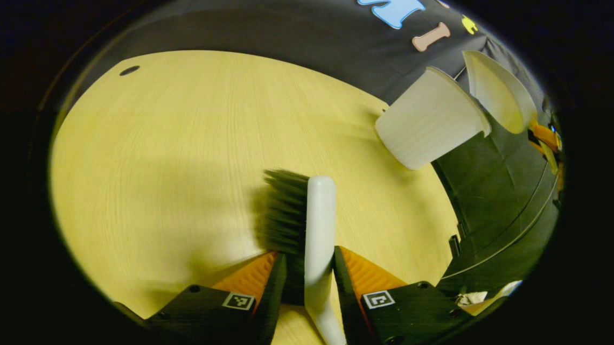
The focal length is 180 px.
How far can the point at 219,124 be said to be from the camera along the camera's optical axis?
16.2 cm

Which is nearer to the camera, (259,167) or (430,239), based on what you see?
(259,167)

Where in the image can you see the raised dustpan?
(498, 92)

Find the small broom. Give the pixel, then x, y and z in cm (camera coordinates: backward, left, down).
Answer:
(319, 221), at (-11.1, -0.9, 3.8)

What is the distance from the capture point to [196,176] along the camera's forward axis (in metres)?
0.124

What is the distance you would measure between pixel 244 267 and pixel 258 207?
60 millimetres

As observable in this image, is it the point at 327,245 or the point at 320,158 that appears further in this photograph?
the point at 320,158

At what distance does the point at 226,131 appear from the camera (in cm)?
16.2

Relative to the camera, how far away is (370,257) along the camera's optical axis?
16.4cm

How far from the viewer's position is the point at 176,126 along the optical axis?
0.133m

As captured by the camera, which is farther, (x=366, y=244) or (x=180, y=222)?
(x=366, y=244)

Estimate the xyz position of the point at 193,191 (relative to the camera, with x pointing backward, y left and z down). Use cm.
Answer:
(-11.7, 9.3, 1.7)

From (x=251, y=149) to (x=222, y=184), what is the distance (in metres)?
0.052

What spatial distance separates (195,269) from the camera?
0.285 feet

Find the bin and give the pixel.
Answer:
(428, 120)

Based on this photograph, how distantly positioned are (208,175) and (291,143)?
0.104m

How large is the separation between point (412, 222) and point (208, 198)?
294 mm

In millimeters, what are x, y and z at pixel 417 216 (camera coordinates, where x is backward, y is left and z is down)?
(-256, -201, 91)

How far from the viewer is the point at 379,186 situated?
0.239m

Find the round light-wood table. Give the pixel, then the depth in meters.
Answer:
(178, 139), 0.129 meters

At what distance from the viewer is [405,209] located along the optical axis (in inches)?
9.68
